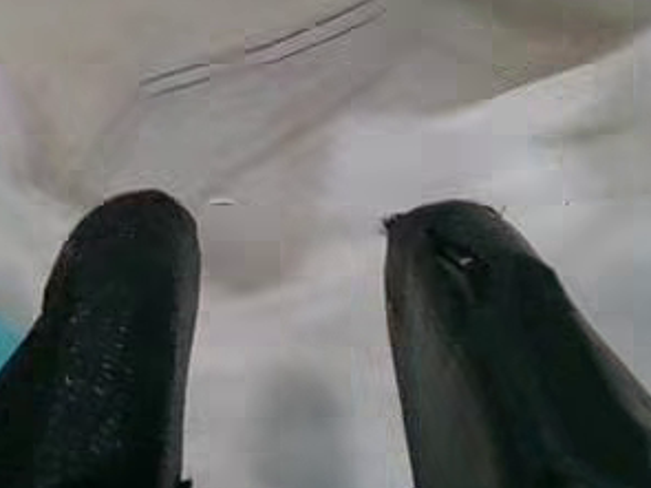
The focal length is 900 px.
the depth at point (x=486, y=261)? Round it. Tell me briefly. Roughly 8 centimetres from the viewpoint.
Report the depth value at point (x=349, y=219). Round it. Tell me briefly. Roughly 20 centimetres from the viewpoint.
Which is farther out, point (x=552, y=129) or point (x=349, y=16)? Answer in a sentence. Point (x=349, y=16) is more distant.
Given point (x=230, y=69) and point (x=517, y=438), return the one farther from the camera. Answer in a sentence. Point (x=230, y=69) is the more distant one.
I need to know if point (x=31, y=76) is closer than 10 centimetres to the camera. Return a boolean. False
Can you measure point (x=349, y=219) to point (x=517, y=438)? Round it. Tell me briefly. Just about 14 centimetres.
